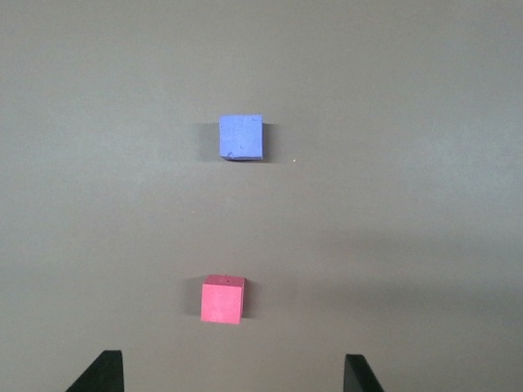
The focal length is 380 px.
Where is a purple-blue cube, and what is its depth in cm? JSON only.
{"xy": [241, 138], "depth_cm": 53.9}
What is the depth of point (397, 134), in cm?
58.7
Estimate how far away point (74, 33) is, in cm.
58.1
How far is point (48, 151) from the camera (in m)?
0.604
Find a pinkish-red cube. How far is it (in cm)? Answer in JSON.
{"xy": [223, 299], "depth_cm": 56.8}
